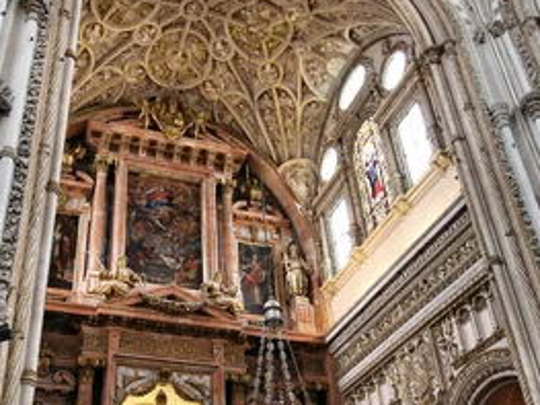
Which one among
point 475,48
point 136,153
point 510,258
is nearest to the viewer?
point 510,258

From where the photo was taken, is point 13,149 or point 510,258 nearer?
point 13,149

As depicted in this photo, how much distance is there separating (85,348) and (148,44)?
6852mm

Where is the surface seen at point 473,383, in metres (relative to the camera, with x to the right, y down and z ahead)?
(2.94, 2.65, 10.37)

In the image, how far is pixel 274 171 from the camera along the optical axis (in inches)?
684

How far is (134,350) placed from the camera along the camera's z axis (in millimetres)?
13007

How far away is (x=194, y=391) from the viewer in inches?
512

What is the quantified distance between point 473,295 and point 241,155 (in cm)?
789

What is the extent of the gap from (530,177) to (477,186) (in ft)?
2.40

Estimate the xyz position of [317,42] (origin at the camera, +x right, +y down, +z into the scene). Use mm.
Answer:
(978, -3438, 15583)

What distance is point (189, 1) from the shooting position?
1468cm

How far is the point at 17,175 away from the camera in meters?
6.39

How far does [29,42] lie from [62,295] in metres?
7.11

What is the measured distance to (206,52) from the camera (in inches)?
630

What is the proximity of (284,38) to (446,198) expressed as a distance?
583 cm

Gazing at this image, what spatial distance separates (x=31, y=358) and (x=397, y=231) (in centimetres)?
850

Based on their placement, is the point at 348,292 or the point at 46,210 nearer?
the point at 46,210

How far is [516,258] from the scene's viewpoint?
8.83 m

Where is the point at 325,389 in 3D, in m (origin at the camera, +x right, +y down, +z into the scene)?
(1.10, 3.79, 14.08)

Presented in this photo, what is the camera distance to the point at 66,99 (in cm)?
767

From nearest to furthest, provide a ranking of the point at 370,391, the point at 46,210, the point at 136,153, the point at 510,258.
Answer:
the point at 46,210 < the point at 510,258 < the point at 370,391 < the point at 136,153

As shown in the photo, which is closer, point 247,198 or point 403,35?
point 403,35

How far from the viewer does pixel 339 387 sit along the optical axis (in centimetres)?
1404
